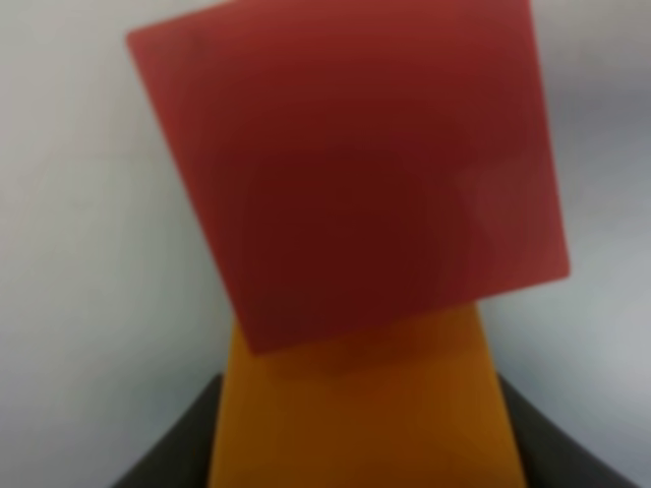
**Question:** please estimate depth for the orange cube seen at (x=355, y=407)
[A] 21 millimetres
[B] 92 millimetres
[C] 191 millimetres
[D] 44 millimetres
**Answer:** B

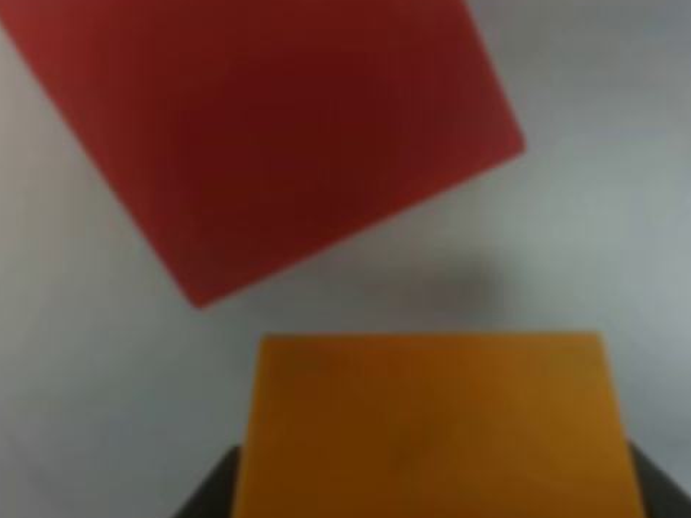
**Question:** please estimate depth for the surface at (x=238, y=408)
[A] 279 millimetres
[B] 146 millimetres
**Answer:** B

